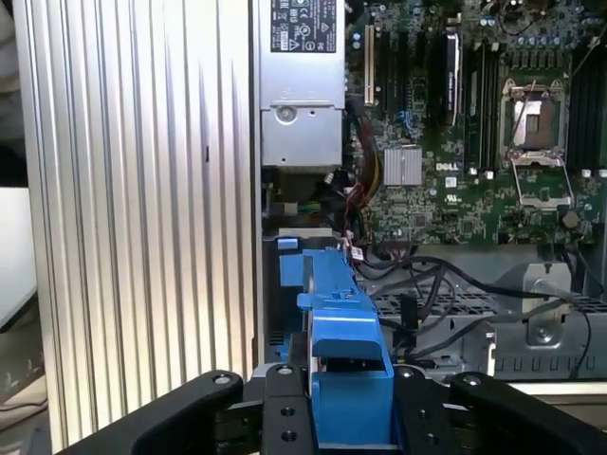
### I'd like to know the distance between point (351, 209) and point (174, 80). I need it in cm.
About 26.8 centimeters apart.

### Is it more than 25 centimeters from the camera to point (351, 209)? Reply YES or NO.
YES

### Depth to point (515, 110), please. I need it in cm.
That's 43.2 centimeters.

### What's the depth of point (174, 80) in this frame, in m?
Roughly 0.449 meters from the viewpoint.

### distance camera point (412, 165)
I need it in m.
Depth: 0.431 meters.

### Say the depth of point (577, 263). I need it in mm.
472 millimeters from the camera.

